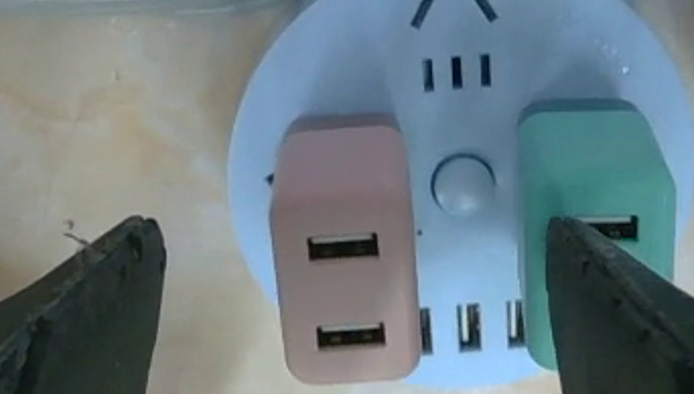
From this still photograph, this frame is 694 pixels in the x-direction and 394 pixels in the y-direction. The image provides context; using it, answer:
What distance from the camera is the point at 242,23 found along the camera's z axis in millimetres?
217

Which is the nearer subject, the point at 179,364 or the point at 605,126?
the point at 605,126

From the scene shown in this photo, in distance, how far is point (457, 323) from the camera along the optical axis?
0.21m

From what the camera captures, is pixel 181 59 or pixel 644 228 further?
pixel 181 59

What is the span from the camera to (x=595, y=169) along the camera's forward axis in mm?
151

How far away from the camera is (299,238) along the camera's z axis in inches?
6.14

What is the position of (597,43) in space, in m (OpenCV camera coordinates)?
(0.054, -0.033, 0.187)

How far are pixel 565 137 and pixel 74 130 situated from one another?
0.421ft

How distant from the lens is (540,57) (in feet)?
0.62

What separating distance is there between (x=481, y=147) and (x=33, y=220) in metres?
0.12

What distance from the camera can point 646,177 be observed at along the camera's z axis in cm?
14.8

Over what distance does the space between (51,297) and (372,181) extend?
6.5 centimetres

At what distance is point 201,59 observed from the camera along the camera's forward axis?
8.67 inches

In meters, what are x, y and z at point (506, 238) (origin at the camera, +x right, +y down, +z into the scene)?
(0.037, 0.009, 0.205)

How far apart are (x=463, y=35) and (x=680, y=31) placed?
6.5cm

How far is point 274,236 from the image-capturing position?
0.514 feet

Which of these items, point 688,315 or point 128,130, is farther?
point 128,130

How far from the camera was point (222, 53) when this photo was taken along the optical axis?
0.22m

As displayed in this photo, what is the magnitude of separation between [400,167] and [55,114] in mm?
109

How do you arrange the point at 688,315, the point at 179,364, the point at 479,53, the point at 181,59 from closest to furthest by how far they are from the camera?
the point at 688,315, the point at 479,53, the point at 181,59, the point at 179,364

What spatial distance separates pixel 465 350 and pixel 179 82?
98 mm

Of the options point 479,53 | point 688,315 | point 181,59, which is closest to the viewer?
point 688,315

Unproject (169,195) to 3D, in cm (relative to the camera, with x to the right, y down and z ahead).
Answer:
(-4.7, -0.1, 23.4)
